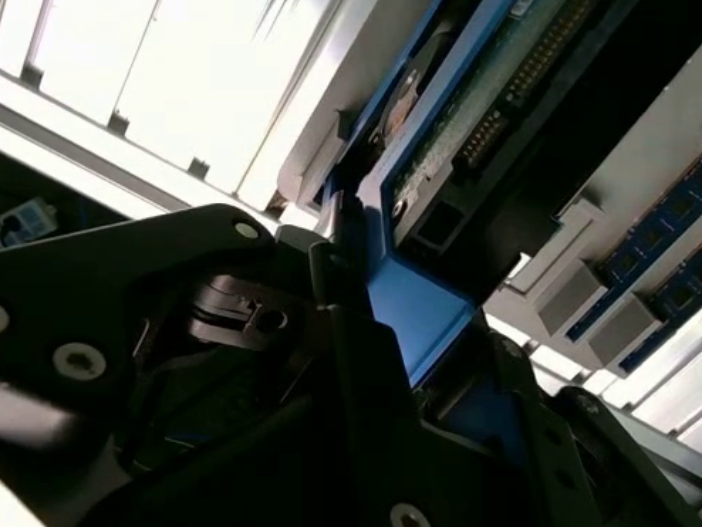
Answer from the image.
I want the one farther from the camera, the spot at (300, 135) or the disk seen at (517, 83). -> The spot at (300, 135) is deeper.
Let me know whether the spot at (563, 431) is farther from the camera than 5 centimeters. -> yes
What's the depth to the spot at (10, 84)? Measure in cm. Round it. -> It's 24 centimeters away.
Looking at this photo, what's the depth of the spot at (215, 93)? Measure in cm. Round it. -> Somewhere near 25 centimeters.
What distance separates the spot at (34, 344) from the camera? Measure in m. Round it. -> 0.07 meters.
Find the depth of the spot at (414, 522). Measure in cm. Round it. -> Somewhere near 6 centimeters.
